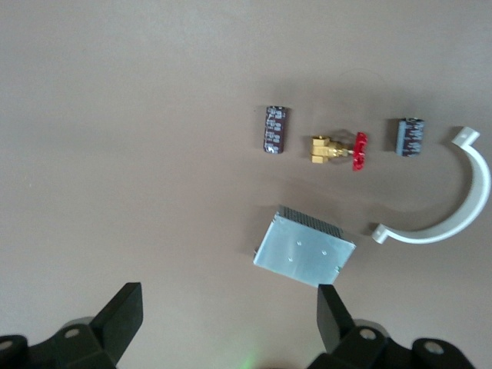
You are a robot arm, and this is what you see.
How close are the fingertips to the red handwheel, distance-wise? Roughly 29.5 centimetres
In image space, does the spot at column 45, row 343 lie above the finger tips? No
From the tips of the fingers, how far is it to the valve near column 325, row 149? Roughly 29.0 centimetres
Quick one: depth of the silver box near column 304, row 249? Roughly 45.8 centimetres
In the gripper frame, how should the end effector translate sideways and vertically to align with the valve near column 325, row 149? Right by 11.5 centimetres, up by 9.3 centimetres
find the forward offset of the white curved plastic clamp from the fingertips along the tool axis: Roughly 25.8 centimetres
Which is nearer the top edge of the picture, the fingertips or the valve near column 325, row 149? The valve near column 325, row 149
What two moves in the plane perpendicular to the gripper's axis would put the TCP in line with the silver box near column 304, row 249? Right by 9.6 centimetres, down by 5.8 centimetres
